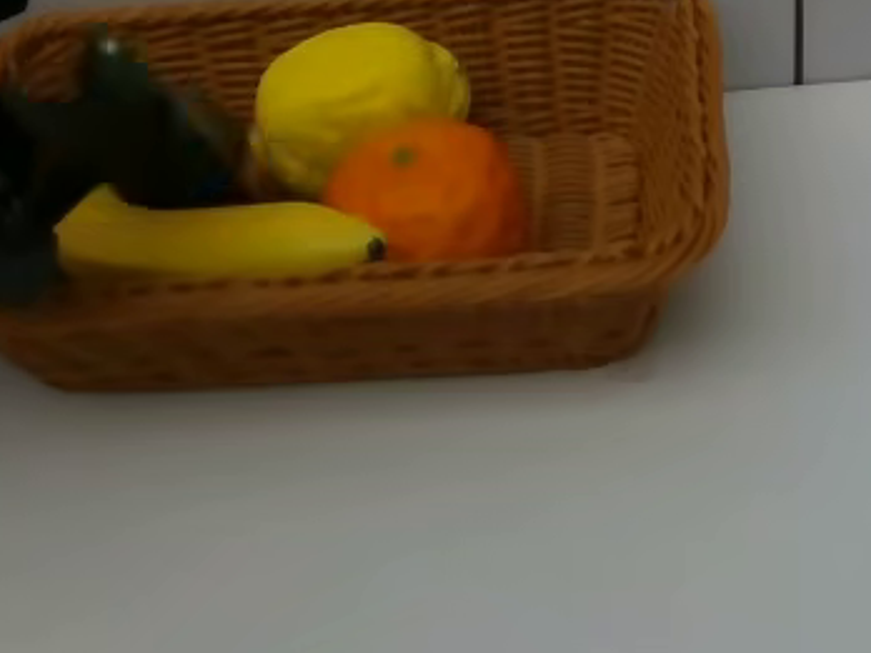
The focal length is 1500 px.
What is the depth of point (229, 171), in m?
0.58
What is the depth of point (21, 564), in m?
0.53
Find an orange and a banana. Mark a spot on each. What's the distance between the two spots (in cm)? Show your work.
Orange: at (431, 183), depth ≈ 53.0 cm
Banana: at (216, 236), depth ≈ 53.4 cm
Offset across the image ≈ 7.8 cm
Depth offset = 53.4 - 53.0 = 0.4 cm
Total distance = √(offset across the image² + depth offset²) = √(7.8² + 0.4²) = 7.8 cm
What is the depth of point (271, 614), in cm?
49.8
